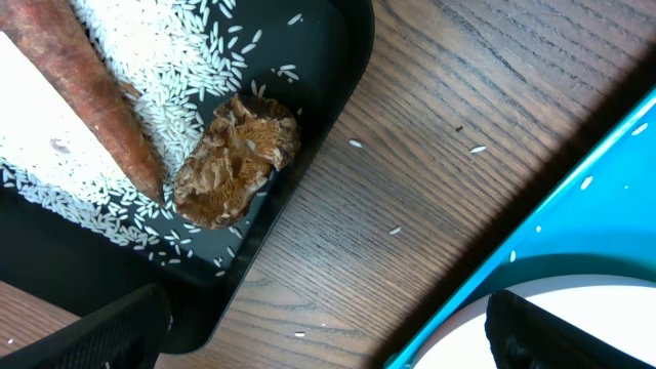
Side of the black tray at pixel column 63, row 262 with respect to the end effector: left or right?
left
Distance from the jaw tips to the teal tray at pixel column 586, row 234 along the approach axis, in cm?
6 cm
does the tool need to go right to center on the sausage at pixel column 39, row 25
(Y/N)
N
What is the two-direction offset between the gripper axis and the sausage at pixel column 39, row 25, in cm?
left: 11 cm, up: 7 cm
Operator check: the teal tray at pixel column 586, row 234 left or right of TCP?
right
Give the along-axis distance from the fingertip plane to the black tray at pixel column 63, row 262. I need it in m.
0.07 m
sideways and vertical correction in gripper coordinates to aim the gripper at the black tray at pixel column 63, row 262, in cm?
left: 14 cm, down: 4 cm
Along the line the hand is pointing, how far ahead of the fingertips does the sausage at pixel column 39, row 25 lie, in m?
0.07 m
